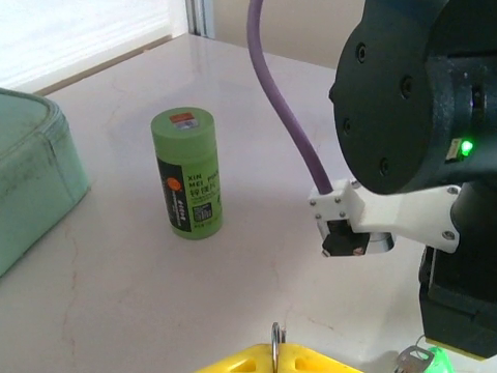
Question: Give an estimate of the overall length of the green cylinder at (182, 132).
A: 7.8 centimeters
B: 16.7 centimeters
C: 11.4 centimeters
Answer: C

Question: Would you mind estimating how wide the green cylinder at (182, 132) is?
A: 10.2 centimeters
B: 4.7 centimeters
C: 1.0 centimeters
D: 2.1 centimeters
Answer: B

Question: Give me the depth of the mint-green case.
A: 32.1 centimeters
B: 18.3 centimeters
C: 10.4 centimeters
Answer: A

